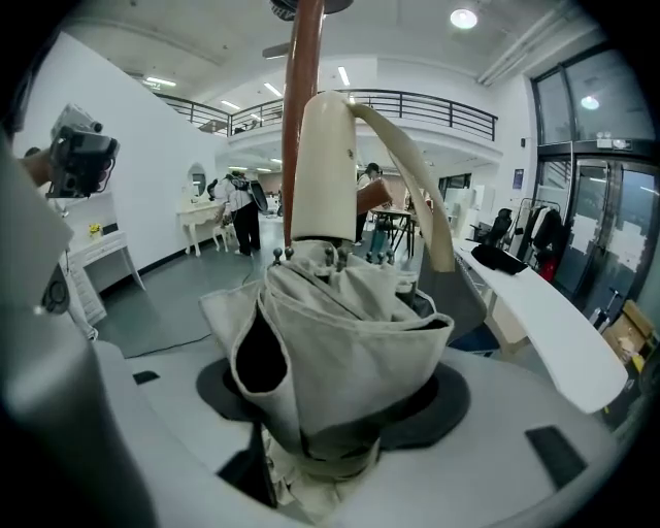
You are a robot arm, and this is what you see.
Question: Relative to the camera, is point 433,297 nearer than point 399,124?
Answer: Yes.

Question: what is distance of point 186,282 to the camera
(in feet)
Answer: 5

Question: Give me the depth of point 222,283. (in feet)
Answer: 5

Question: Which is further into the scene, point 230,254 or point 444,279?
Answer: point 230,254

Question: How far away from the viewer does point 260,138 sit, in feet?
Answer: 11

